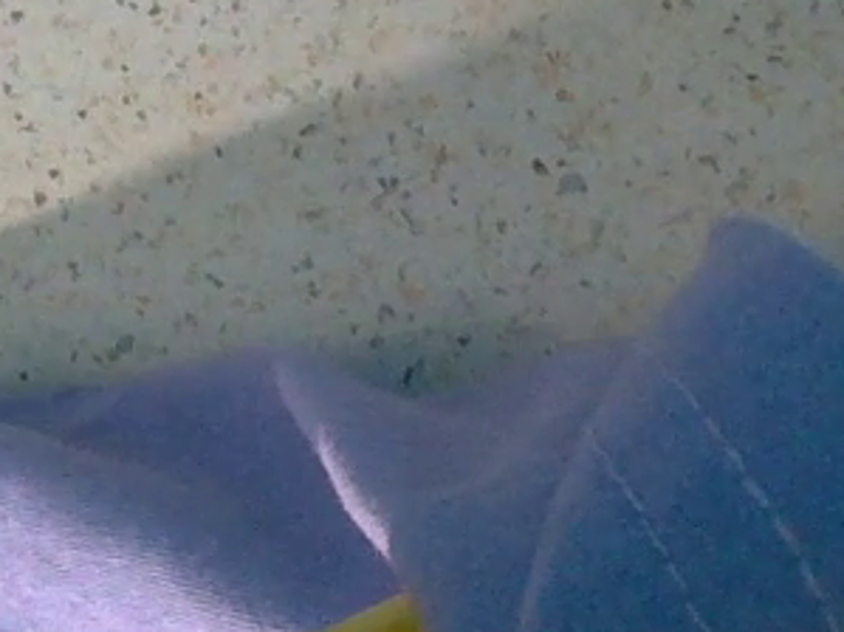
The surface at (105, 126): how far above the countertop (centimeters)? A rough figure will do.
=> 0 cm
